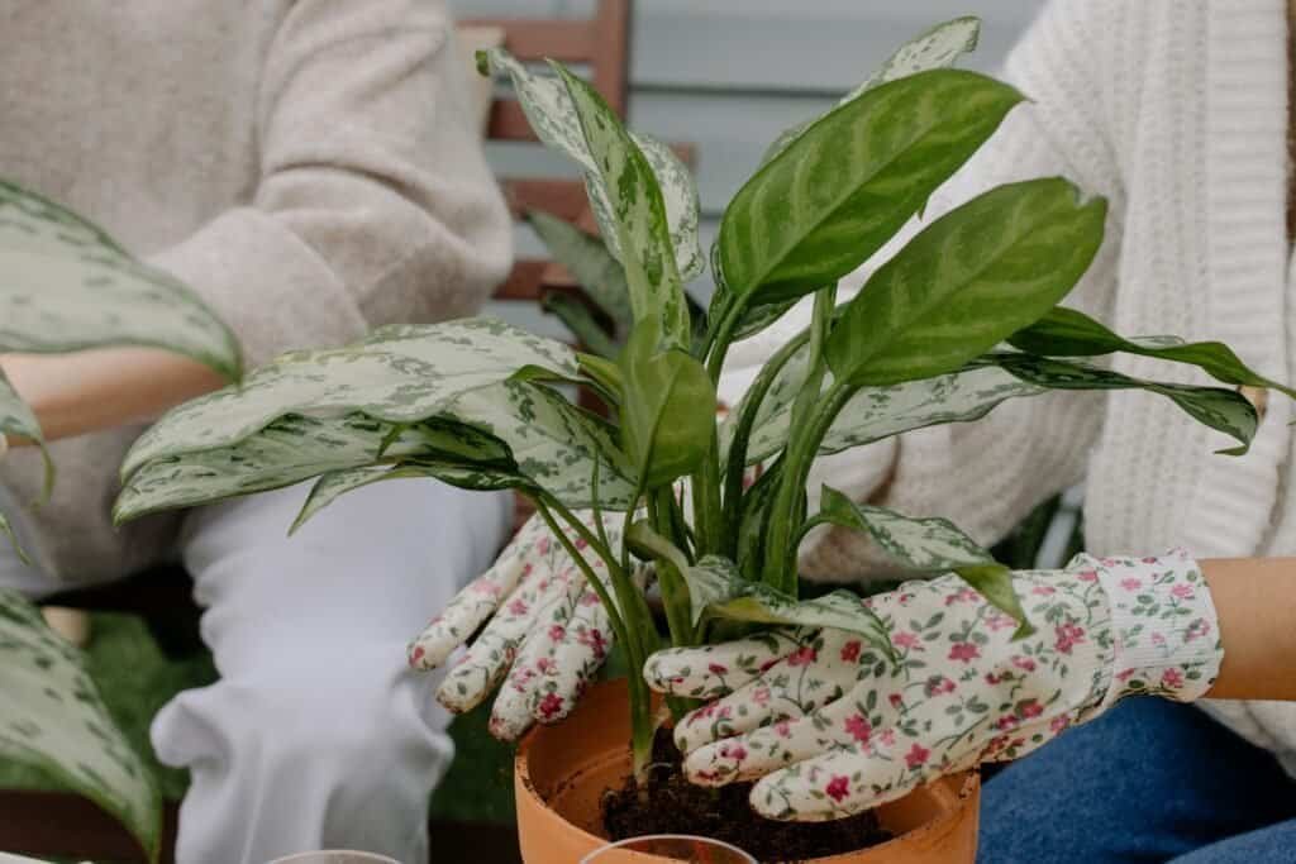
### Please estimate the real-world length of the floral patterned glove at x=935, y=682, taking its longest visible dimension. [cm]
21.8 centimetres

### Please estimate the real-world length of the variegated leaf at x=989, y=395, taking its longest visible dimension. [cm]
19.6 centimetres

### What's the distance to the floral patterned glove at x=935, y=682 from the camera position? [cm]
89.8 centimetres

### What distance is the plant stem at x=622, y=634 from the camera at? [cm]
91.0 centimetres

